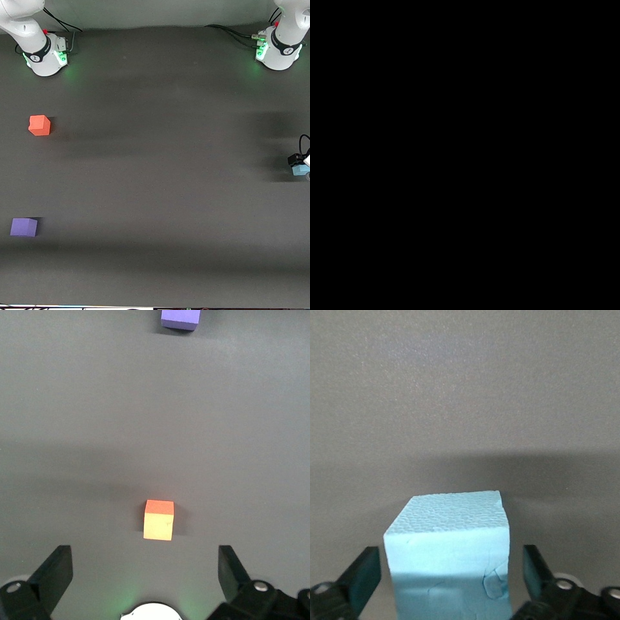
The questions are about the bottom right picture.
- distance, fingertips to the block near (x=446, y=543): 63 mm
